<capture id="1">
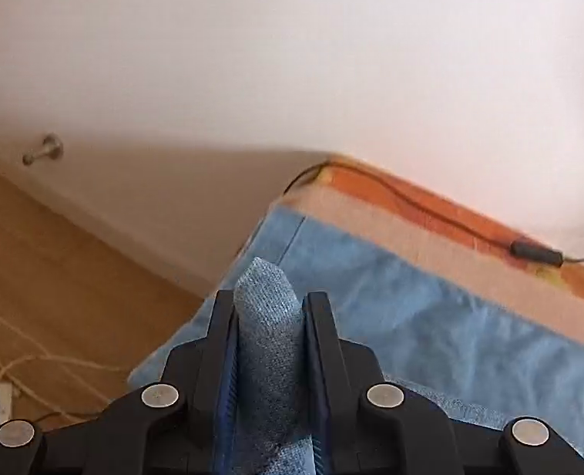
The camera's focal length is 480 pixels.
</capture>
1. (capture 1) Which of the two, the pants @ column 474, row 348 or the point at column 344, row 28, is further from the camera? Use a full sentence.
Depth comparison of the pants @ column 474, row 348 and the point at column 344, row 28: the farther is the point at column 344, row 28.
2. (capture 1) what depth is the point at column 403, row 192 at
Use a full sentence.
From the lens, the point at column 403, row 192 is about 51.7 centimetres away.
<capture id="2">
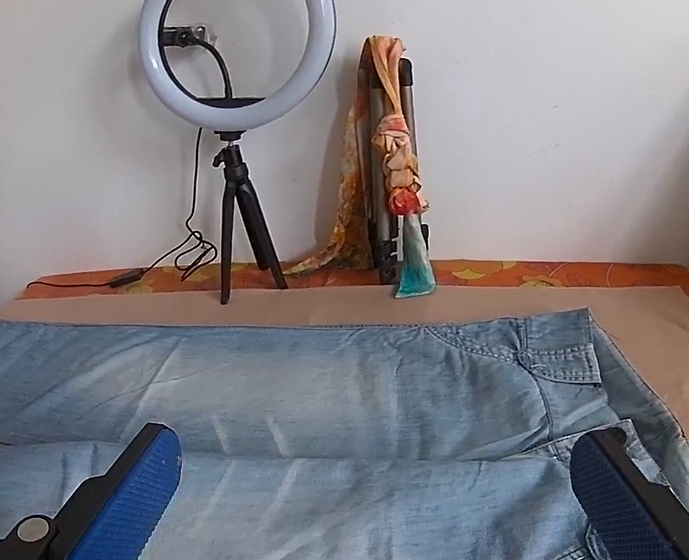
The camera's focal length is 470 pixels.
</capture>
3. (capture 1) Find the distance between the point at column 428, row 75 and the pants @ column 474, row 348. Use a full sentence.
Taking depth into account, the point at column 428, row 75 and the pants @ column 474, row 348 are 29.1 centimetres apart.
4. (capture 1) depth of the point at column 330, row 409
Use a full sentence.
Along the camera's viewing axis, the point at column 330, row 409 is 8.0 centimetres out.
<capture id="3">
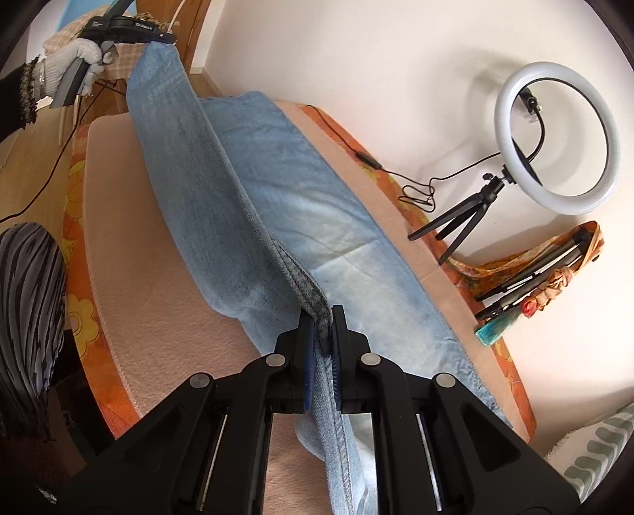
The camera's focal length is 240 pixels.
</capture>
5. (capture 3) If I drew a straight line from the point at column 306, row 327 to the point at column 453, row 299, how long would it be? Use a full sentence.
distance from the point at column 306, row 327 to the point at column 453, row 299 is roughly 40.3 centimetres
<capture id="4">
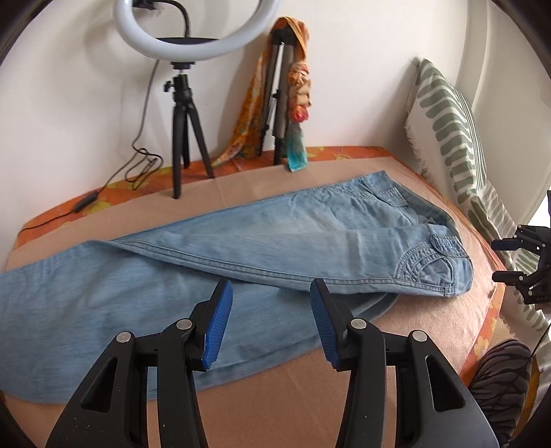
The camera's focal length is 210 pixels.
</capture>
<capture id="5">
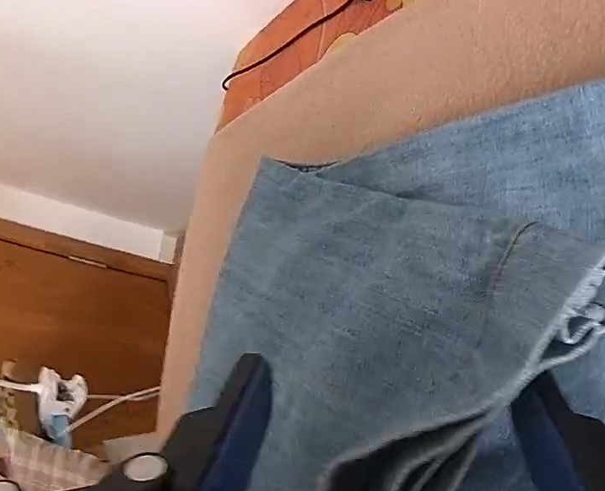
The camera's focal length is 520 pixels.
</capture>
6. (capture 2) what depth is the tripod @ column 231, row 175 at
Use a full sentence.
The distance from the camera to the tripod @ column 231, row 175 comes out to 57.5 centimetres.
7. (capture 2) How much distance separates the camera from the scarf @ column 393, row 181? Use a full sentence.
Seen from the camera, the scarf @ column 393, row 181 lies at a depth of 54.1 centimetres.
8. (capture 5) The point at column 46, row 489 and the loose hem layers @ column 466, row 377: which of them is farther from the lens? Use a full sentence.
Looking at the point at column 46, row 489 and the loose hem layers @ column 466, row 377, the one further back is the point at column 46, row 489.
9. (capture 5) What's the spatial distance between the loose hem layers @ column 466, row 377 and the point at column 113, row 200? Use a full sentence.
The Euclidean distance from the loose hem layers @ column 466, row 377 to the point at column 113, row 200 measures 146.7 centimetres.
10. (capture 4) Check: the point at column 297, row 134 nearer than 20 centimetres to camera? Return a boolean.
False
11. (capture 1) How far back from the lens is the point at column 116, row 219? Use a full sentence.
The estimated depth of the point at column 116, row 219 from the camera is 74.1 centimetres.
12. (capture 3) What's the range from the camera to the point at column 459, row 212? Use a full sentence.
The depth of the point at column 459, row 212 is 37.4 centimetres.
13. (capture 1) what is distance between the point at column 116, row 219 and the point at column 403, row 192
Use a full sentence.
The vector from the point at column 116, row 219 to the point at column 403, row 192 has a length of 46.8 centimetres.
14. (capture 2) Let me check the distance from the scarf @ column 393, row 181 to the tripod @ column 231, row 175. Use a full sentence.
The segment joining the scarf @ column 393, row 181 and the tripod @ column 231, row 175 has a length of 20.3 centimetres.
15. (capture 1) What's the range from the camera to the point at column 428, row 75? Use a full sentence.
The distance between the lens and the point at column 428, row 75 is 47.4 centimetres.
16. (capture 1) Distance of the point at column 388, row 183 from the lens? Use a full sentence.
Looking through the camera, the point at column 388, row 183 is about 52.4 centimetres away.
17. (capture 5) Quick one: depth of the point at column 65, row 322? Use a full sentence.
The point at column 65, row 322 has a depth from the camera of 155.1 centimetres.
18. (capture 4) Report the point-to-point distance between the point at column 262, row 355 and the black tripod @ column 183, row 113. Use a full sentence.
The estimated distance from the black tripod @ column 183, row 113 to the point at column 262, row 355 is 33.5 centimetres.
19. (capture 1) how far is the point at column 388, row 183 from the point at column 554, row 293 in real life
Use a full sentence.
The 3D distance between the point at column 554, row 293 and the point at column 388, row 183 comes to 22.2 centimetres.
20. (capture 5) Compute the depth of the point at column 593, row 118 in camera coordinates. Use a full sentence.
The camera is separated from the point at column 593, row 118 by 13.3 centimetres.
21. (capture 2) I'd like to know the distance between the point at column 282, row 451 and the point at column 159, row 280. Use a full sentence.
Taking depth into account, the point at column 282, row 451 and the point at column 159, row 280 are 43.9 centimetres apart.
